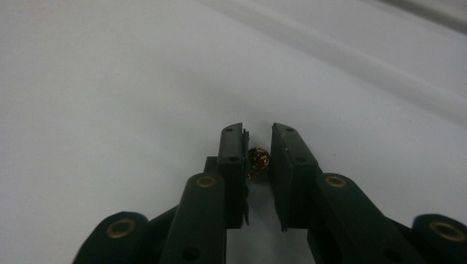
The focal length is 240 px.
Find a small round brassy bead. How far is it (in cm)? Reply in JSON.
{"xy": [257, 159], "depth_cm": 9.6}
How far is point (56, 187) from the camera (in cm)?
10.8
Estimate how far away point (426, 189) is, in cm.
11.5
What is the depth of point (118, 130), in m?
0.119
